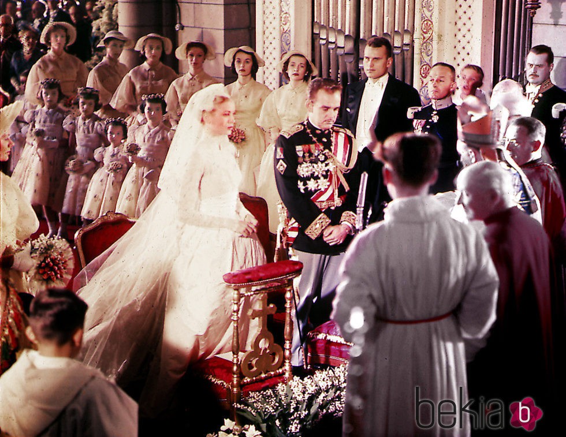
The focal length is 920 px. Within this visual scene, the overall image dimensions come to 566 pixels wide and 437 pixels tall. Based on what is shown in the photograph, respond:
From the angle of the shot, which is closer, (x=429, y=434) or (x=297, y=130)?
(x=429, y=434)

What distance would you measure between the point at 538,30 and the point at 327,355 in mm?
1967

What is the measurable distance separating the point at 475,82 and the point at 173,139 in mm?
1539

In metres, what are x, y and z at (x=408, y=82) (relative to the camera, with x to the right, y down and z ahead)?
(0.70, -0.76, 5.13)

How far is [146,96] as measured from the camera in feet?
20.1

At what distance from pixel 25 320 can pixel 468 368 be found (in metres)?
1.65

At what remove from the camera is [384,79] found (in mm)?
4352

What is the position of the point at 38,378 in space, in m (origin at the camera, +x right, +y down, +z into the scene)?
(-0.74, 0.49, 2.79)

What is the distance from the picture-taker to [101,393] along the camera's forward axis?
275 centimetres

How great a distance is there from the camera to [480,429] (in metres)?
3.56

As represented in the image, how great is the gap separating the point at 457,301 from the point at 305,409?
1154 mm

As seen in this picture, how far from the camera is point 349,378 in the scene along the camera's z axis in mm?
3287

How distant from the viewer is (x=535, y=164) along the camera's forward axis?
398 centimetres

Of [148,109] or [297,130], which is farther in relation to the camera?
[148,109]

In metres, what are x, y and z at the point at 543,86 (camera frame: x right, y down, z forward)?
(1.26, -0.64, 4.45)

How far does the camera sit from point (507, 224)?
3.40m

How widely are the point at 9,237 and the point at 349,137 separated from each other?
5.17ft

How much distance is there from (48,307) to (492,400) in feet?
5.77

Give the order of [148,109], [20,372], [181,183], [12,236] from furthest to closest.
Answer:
[148,109], [181,183], [12,236], [20,372]

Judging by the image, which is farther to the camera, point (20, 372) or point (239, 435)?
point (239, 435)

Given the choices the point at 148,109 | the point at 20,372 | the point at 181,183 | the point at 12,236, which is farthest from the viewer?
the point at 148,109

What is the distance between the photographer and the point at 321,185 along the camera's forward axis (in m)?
4.12

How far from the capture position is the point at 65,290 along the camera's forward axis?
281 centimetres
